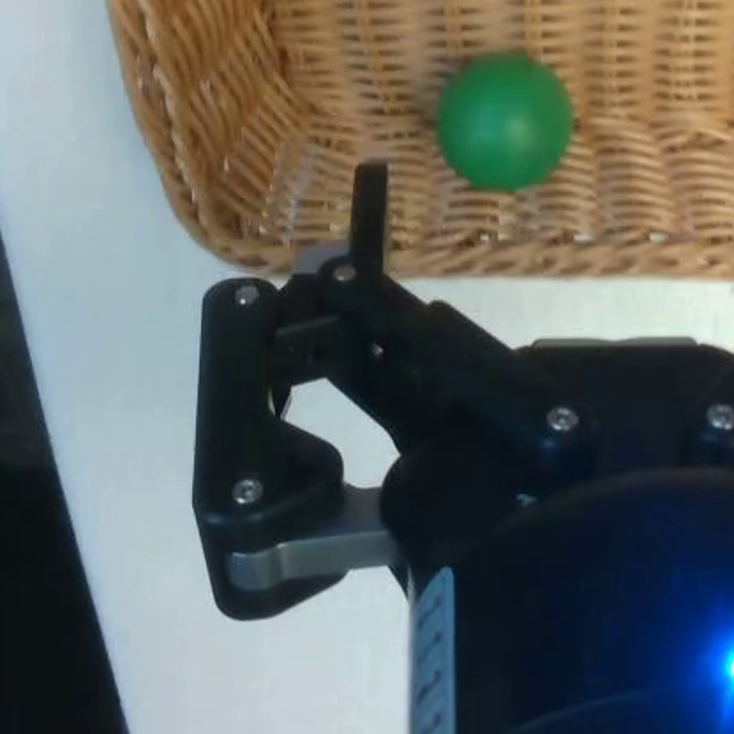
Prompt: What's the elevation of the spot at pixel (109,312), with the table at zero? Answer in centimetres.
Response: 0.0 centimetres

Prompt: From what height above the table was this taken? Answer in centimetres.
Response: 34.7 centimetres

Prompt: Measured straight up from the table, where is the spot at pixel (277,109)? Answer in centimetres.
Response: 1.8 centimetres

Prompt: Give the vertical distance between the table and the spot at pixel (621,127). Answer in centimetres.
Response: 1.5 centimetres

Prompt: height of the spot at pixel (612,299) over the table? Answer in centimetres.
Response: 0.0 centimetres

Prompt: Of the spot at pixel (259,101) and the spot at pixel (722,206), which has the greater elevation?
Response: the spot at pixel (722,206)

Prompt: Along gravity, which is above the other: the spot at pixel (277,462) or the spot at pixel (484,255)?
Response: the spot at pixel (277,462)

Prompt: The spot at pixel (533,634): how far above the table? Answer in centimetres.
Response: 27.8 centimetres

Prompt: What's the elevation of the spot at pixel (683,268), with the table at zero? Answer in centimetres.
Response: 6.2 centimetres

